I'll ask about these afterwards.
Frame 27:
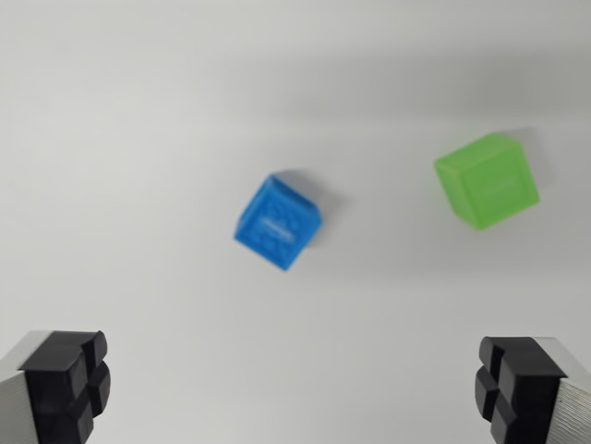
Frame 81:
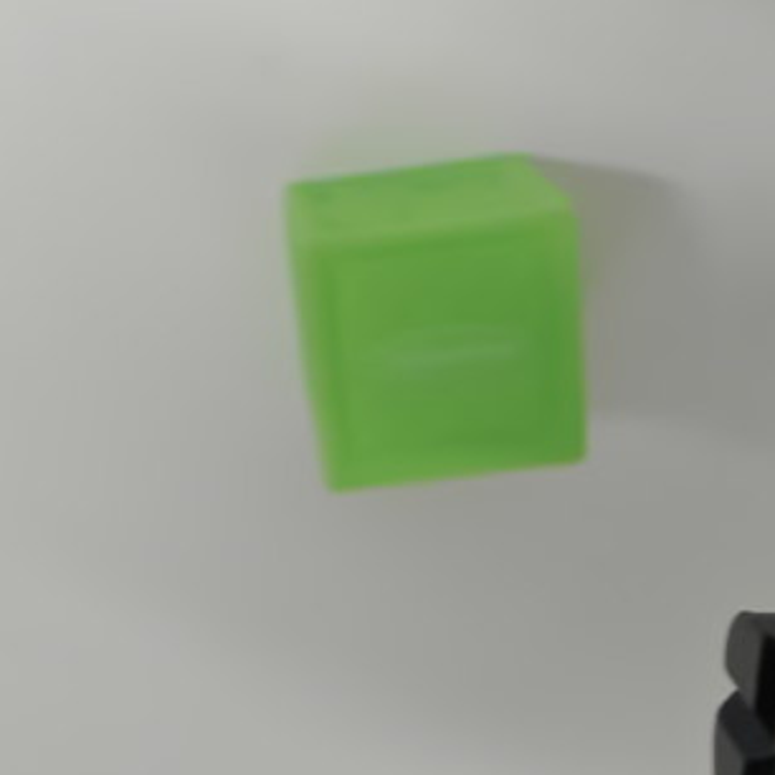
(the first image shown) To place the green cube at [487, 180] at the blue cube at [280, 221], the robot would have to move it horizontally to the left in the image.
